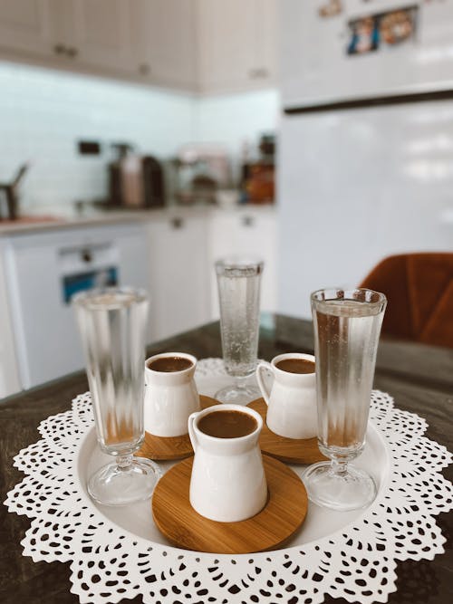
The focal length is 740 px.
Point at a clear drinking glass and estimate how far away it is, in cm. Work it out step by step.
Pixel: (344, 392)
Edge pixels: (337, 508), (350, 291)
Span in pixels = sqrt((350 - 337)^2 + (508 - 291)^2) = 217 px
Physical span: about 14.8 cm
Depth = focal length * physical span / span in pixels = 740 * 14.8 / 217 = 50.5 cm
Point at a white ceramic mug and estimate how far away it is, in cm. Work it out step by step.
Pixel: (226, 471)
Edge pixels: (219, 405), (232, 522)
Span in pixels = sqrt((232 - 219)^2 + (522 - 405)^2) = 118 px
Physical span: about 7.5 cm
Depth = focal length * physical span / span in pixels = 740 * 7.5 / 118 = 47.0 cm
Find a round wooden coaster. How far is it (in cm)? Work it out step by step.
Pixel: (230, 533)
Edge pixels: (154, 515), (306, 510)
Span in pixels = sqrt((306 - 154)^2 + (515 - 510)^2) = 152 px
Physical span: about 9.8 cm
Depth = focal length * physical span / span in pixels = 740 * 9.8 / 152 = 47.7 cm
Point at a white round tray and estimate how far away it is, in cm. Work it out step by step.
Pixel: (303, 536)
Edge pixels: (86, 495), (385, 484)
Span in pixels = sqrt((385 - 86)^2 + (495 - 484)^2) = 299 px
Physical span: about 20.1 cm
Depth = focal length * physical span / span in pixels = 740 * 20.1 / 299 = 49.7 cm
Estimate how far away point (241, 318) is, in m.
0.622
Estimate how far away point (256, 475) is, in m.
0.475
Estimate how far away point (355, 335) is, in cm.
48.7
